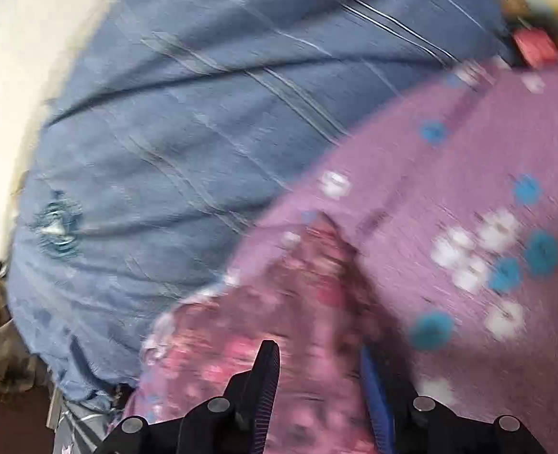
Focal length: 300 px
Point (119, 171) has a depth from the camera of 339 mm.
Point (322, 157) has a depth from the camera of 280 mm.
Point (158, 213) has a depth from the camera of 343 mm.
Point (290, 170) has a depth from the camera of 302 mm.
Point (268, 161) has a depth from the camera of 303 mm.
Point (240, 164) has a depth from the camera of 309 mm.
